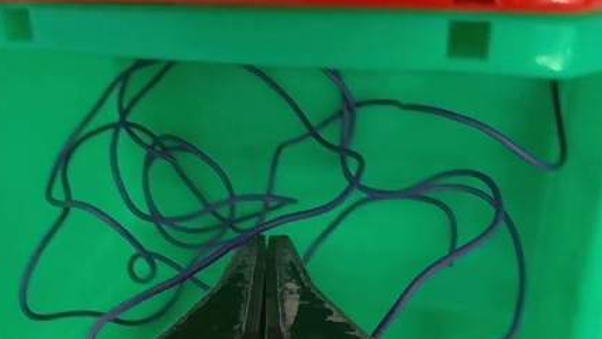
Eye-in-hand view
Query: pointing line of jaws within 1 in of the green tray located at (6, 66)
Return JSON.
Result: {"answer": false}
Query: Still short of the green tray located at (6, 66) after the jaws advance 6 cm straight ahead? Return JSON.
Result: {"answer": false}
